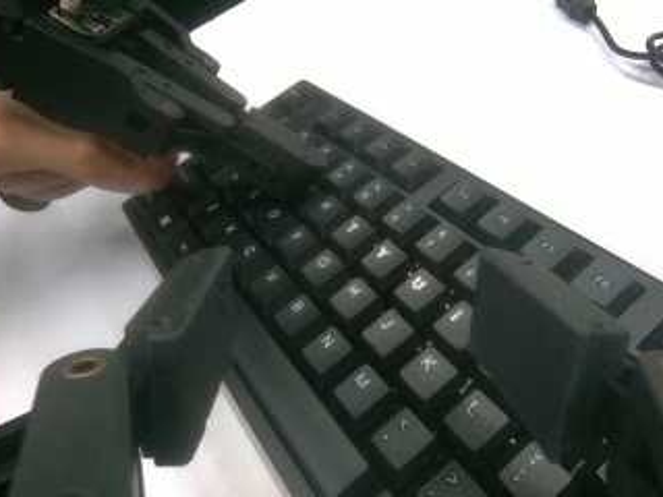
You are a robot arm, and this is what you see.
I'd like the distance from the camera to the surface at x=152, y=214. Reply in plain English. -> The surface at x=152, y=214 is at a depth of 8.8 inches.
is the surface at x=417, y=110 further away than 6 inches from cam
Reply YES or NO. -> YES
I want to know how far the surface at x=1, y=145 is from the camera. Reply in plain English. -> The camera sees the surface at x=1, y=145 at a depth of 6.5 inches.
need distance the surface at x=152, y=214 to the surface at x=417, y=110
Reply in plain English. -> The direct distance between the surface at x=152, y=214 and the surface at x=417, y=110 works out to 6.0 inches.
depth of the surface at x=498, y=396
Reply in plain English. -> The camera is separated from the surface at x=498, y=396 by 5.2 inches.
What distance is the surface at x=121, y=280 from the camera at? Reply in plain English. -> The surface at x=121, y=280 appears at a camera distance of 8.8 inches.
